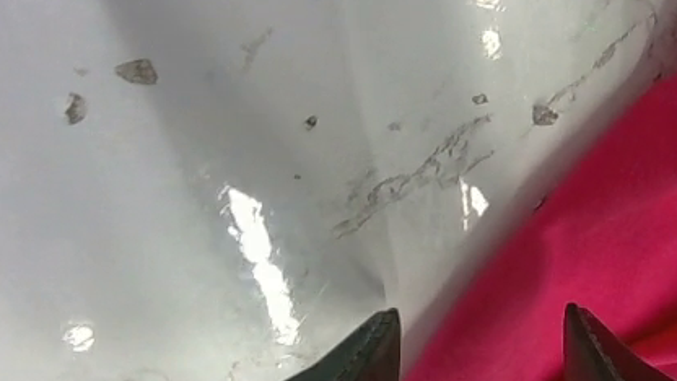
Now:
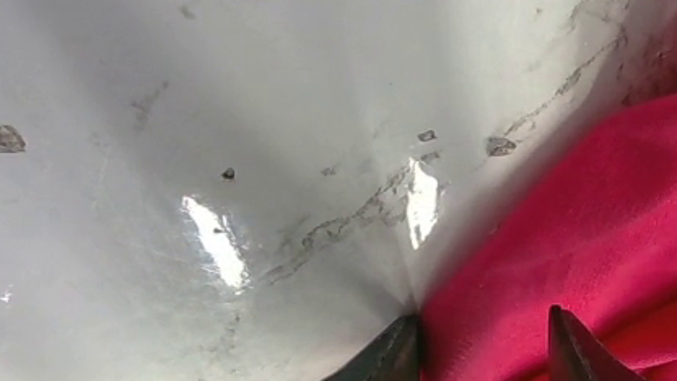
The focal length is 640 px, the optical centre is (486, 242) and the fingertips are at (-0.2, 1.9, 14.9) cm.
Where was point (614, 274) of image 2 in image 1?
[659, 255]
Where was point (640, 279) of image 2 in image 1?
out of view
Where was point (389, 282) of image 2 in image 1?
[442, 246]
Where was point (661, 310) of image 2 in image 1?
out of view
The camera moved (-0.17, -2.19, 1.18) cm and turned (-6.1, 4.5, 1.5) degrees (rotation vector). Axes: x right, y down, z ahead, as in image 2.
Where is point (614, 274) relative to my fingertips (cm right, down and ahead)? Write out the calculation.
Match in image 1: (659, 255)
Lens distortion: small
Corrected for the turn = (659, 255) rotated by (6.1, -4.5, -1.5) degrees = (606, 183)
Shift in y = 183 - 274 = -91 px
Pixels from centre = 183 - 242 = -59 px
Depth = (focal length × move down - pixels from centre × move ahead) / shift = (640 × (-2.19) - (-59) × 1.18) / (-91) = (-1401.6 - (-69.62)) / (-91) = -1331.98 / (-91) = 14.6 cm
Right of the camera = (x - centre x) × depth / focal length = (614 - 486) × 14.6 / 640 = 2.9 cm
Down from the camera = (y - centre y) × depth / focal length = (274 - 242) × 14.6 / 640 = 0.7 cm
Offset = (right, down, depth) - fingertips = (2.9, 0.7, 14.6) - (-0.2, 1.9, 14.9) = (3.1, -1.2, -0.3) cm
Between the fingers? maybe
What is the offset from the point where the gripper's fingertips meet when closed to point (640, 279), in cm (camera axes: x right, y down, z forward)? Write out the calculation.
Match in image 1: out of view, so can't triangulate
Depth ≈ 15.8 cm
Right of the camera = (x - centre x) × depth / focal length = (640 - 486) × 15.8 / 640 = 3.8 cm
Down from the camera = (y - centre y) × depth / focal length = (279 - 242) × 15.8 / 640 = 0.9 cm
Offset = (right, down, depth) - fingertips = (3.8, 0.9, 15.8) - (-0.2, 1.9, 14.9) = (4.0, -1.0, 0.9) cm
Between the fingers? maybe
